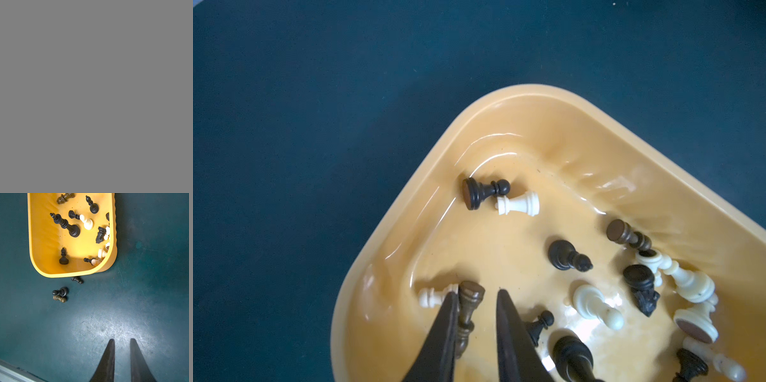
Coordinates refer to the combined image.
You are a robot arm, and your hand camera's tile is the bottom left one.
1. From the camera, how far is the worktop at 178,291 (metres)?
Somewhere near 0.17 metres.
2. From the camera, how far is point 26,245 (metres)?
Somewhere near 0.35 metres.
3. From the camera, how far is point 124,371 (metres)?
Somewhere near 0.22 metres.
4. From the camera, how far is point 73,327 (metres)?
Somewhere near 0.28 metres.
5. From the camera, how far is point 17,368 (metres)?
Somewhere near 0.35 metres.
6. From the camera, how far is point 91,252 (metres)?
Somewhere near 0.25 metres.
